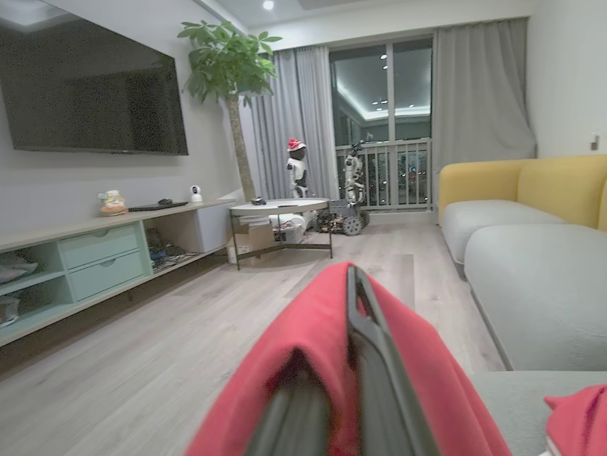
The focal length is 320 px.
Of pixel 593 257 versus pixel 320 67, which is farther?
pixel 320 67

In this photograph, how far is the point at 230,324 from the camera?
158.3 cm

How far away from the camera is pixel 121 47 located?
6.968ft

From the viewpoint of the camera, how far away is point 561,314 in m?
0.641

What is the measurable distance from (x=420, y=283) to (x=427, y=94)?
8.795 ft

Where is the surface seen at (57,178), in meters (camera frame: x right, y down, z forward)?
(-1.282, -0.258, 1.829)

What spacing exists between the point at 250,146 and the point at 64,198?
198.1cm

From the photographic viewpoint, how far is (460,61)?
10.341 feet

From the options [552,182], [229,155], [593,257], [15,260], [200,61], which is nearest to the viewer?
[593,257]

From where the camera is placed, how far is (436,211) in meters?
3.589

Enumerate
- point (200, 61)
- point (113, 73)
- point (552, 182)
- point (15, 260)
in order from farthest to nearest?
point (200, 61)
point (113, 73)
point (552, 182)
point (15, 260)

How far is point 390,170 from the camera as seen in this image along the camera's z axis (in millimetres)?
3854

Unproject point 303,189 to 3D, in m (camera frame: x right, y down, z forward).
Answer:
(0.010, -0.419, 3.549)

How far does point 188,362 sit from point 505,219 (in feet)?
5.482

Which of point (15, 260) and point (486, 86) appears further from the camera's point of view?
point (486, 86)

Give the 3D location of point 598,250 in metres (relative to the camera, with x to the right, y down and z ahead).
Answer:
(0.958, 0.075, 0.937)

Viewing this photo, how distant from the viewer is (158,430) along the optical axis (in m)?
0.957

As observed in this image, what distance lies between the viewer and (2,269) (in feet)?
4.668

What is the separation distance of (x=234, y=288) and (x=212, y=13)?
2688 mm

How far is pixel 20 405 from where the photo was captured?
1164 millimetres

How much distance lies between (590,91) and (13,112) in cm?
322.1

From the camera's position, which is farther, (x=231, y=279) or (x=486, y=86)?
(x=486, y=86)

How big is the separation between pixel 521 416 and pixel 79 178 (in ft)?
7.315
